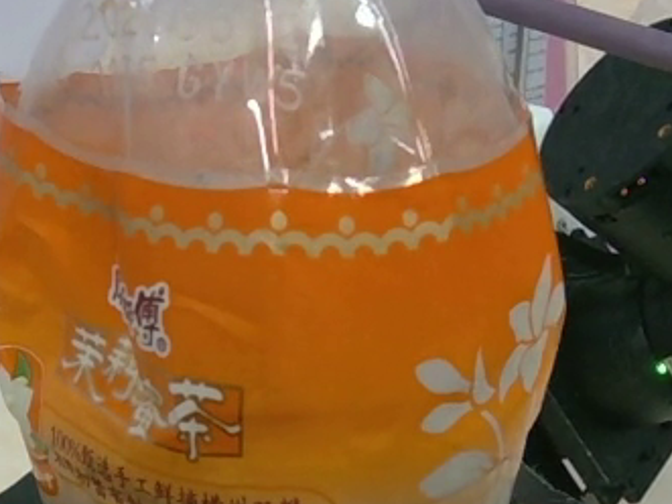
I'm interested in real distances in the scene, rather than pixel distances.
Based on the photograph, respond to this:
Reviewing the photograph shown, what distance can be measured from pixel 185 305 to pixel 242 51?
0.021m

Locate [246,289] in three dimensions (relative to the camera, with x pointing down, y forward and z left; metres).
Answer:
(0.003, 0.069, 0.007)

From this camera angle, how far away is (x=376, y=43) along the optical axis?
0.074 m

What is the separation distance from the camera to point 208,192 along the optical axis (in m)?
0.069

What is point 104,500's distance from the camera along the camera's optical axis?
0.082 metres

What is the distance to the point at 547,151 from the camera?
25.1cm

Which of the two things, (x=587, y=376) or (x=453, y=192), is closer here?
(x=453, y=192)

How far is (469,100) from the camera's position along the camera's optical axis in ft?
0.253

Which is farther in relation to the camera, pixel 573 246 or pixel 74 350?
pixel 573 246

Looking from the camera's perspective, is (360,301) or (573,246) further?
(573,246)

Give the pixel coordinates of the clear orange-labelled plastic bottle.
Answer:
(279, 362)

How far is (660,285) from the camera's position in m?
0.284

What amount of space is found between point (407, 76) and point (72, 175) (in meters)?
0.030

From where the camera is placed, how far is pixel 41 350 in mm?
81

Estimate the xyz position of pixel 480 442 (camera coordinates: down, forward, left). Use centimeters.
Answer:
(1.7, 8.0, -1.3)

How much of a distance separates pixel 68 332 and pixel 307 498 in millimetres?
26

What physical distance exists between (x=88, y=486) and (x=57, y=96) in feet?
0.120

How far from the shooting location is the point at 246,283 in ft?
0.226
